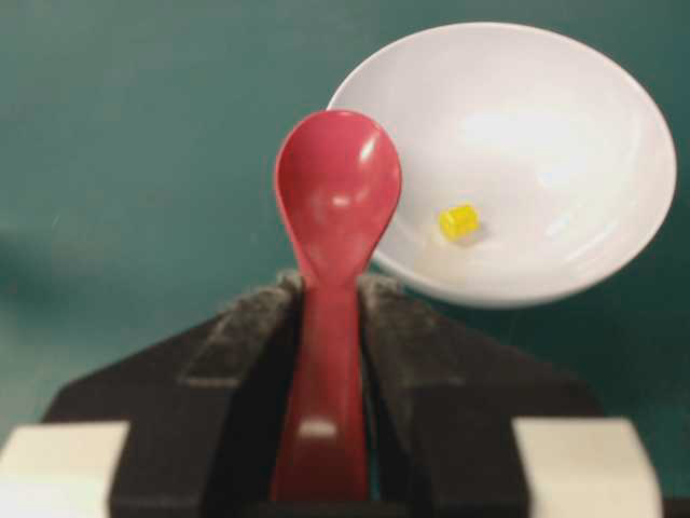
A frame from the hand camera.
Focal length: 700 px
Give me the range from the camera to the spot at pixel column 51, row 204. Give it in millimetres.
It's about 376 mm away.
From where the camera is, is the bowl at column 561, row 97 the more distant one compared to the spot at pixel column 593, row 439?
yes
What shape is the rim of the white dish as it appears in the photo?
Oval
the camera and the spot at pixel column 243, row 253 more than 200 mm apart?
yes
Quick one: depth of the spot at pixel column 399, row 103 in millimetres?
Close to 342 mm.
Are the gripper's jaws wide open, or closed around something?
Closed around something
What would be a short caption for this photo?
Gripper holding a red spoon near a white bowl
